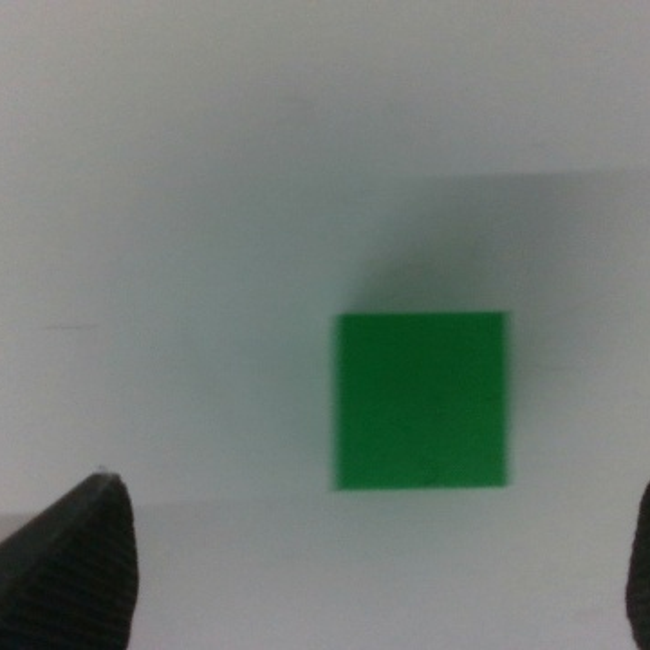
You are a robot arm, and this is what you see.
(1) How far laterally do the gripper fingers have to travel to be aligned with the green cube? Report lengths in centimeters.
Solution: I'd say 1.8 cm right.
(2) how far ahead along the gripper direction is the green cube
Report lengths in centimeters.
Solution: The green cube is 11.7 cm ahead.
